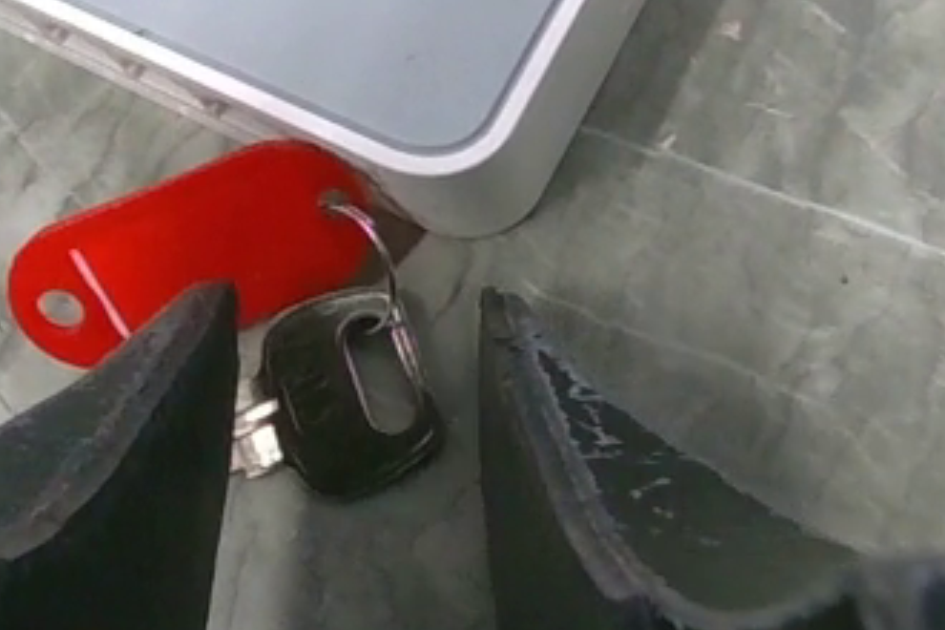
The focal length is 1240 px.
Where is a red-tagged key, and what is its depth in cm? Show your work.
Pixel: (230, 221)
Opposite edges: (22, 325), (366, 189)
Apparent size = sqrt((366 - 22)**2 + (325 - 189)**2) = 370 px
Real size ~ 4.9 cm
Depth = focal length * real size / apparent size = 1240 * 4.9 / 370 = 16.4 cm
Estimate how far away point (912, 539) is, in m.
0.136
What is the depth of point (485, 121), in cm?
14.3
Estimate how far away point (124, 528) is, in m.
0.086
